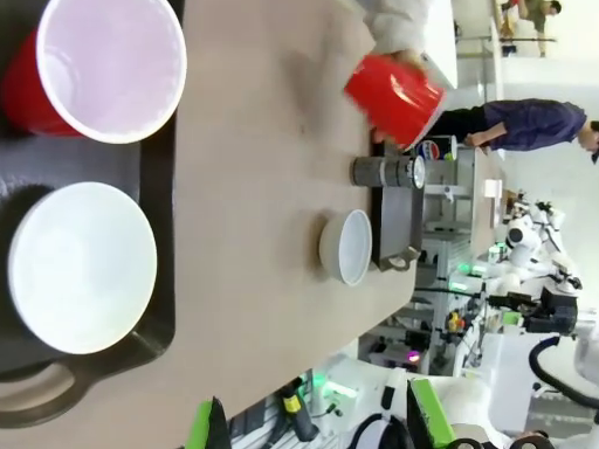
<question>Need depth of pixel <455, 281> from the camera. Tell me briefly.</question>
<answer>That's 235.0 cm.</answer>
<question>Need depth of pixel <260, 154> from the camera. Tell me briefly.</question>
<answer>That's 49.1 cm.</answer>
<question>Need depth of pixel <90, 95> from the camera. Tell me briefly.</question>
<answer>That's 26.8 cm.</answer>
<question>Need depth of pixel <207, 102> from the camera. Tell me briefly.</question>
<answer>That's 41.0 cm.</answer>
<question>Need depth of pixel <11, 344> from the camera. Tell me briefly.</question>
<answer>That's 24.5 cm.</answer>
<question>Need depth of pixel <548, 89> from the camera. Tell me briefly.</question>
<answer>That's 341.5 cm.</answer>
